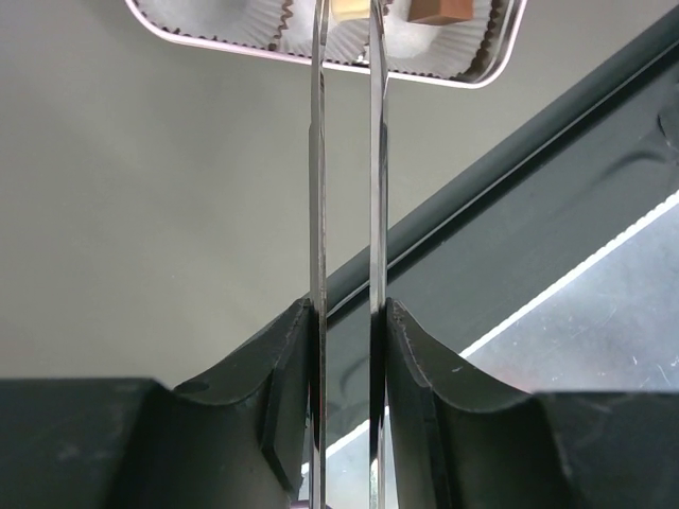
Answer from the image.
Input: What lateral offset separates the brown chocolate near [420, 15] from the gripper's fingertips?
Output: 38 mm to the right
Input: The brown chocolate near [420, 15] — how far ahead of the fingertips along the approach axis?
Output: 160 mm
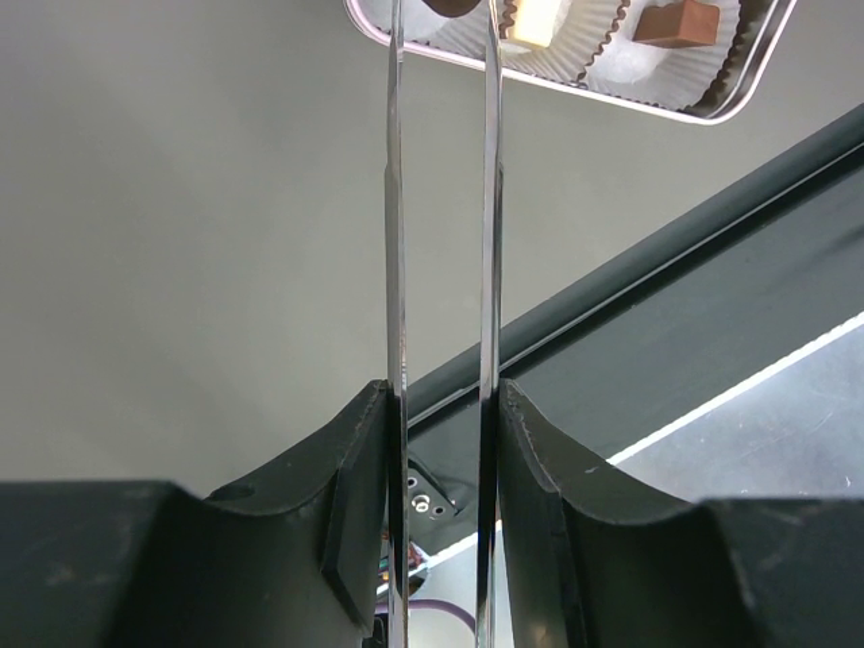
Input: What lateral offset separates the rectangular metal tray near [760, 27] from the gripper's fingertips?
Output: 138 mm to the right
Input: The brown chocolate near [689, 23] — how far ahead of the fingertips along the approach axis?
Output: 168 mm
